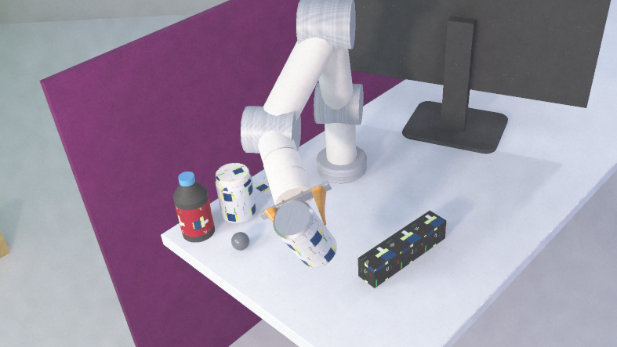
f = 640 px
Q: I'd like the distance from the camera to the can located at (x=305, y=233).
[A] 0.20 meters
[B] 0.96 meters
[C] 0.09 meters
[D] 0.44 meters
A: B
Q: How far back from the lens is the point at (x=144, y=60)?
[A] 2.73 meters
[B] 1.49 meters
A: B
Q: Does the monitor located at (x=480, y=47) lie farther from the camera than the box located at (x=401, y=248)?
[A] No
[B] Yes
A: B
